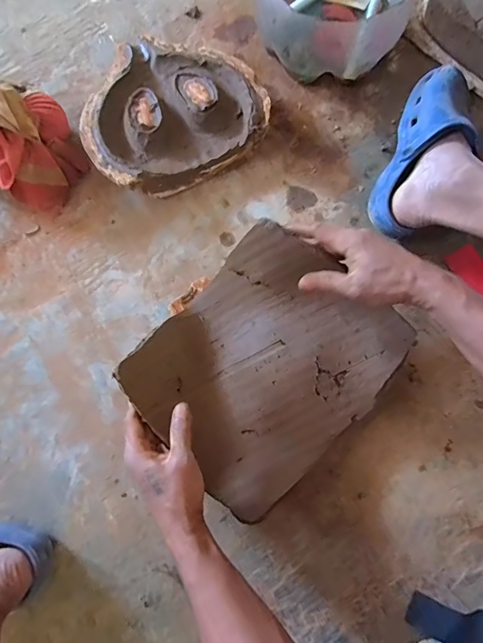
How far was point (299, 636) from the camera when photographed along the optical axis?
0.47 metres

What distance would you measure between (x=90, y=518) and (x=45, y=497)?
0.217 ft

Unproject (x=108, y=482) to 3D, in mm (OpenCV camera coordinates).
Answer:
(-173, 209, 515)

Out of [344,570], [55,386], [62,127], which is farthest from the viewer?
[62,127]

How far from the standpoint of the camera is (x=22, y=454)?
52.8 centimetres

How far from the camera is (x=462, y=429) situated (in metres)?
0.53

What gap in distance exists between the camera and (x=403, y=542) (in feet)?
1.62

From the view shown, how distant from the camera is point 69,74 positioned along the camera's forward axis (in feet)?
2.24

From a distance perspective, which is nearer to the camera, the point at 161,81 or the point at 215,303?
the point at 215,303

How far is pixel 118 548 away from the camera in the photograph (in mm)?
494

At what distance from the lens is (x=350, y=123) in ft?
2.13

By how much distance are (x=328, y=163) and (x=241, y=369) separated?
37.3cm

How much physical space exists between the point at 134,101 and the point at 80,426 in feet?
1.58

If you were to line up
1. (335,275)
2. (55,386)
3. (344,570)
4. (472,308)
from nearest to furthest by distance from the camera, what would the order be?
(472,308)
(335,275)
(344,570)
(55,386)

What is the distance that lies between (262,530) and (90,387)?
0.974 feet

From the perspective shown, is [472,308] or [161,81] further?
[161,81]

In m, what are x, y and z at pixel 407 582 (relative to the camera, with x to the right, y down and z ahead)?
(0.200, 0.315, 0.479)

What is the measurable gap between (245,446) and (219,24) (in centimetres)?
71.6

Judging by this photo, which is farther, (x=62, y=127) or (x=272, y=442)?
(x=62, y=127)

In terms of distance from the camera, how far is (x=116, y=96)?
23.93 inches

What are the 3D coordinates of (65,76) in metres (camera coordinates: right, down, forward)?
(-0.303, -0.421, 0.682)

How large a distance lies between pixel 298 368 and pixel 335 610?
0.961 ft

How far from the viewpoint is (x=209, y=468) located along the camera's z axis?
1.486 ft
